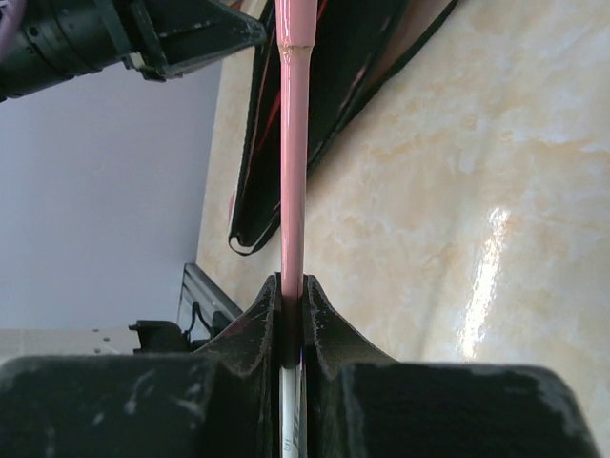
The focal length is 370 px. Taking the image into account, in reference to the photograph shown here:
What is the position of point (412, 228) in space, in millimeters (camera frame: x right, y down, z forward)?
(86, -3, 301)

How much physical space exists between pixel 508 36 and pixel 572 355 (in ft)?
0.657

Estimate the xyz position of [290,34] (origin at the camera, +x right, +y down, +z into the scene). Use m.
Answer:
(-0.004, -0.048, 0.090)

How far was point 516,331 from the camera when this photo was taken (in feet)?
0.751

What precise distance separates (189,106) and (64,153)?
23.4 centimetres

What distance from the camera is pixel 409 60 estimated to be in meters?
0.312

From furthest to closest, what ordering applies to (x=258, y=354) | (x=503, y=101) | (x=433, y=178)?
(x=433, y=178)
(x=503, y=101)
(x=258, y=354)

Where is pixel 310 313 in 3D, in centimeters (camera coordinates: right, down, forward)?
(0.1, 2.2, 10.1)

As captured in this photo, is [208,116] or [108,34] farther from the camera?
[208,116]

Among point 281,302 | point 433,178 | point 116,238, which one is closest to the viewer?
point 281,302

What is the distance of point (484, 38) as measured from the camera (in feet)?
0.840

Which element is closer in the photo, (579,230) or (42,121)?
(579,230)

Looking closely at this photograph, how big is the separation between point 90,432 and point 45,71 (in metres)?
0.326

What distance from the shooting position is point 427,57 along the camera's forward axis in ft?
0.972

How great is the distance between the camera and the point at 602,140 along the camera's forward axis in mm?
197

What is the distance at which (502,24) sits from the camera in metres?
0.246

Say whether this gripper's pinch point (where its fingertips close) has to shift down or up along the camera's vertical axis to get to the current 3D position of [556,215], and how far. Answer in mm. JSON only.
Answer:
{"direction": "up", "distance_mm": 30}

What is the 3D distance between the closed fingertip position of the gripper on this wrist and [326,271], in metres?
0.244

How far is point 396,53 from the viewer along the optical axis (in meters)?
0.323

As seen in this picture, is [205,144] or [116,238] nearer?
[116,238]

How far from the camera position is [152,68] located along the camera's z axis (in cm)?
26.6

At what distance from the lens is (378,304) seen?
0.326 meters

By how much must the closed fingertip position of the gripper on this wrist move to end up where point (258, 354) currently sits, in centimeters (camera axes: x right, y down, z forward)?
(-0.5, 0.4, -7.6)

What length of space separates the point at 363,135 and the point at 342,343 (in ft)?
0.983

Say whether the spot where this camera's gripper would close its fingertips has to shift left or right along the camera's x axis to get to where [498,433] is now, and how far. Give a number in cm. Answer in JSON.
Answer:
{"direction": "right", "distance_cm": 2.0}

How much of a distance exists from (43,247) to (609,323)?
0.768 meters

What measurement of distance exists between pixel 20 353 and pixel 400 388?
46.0cm
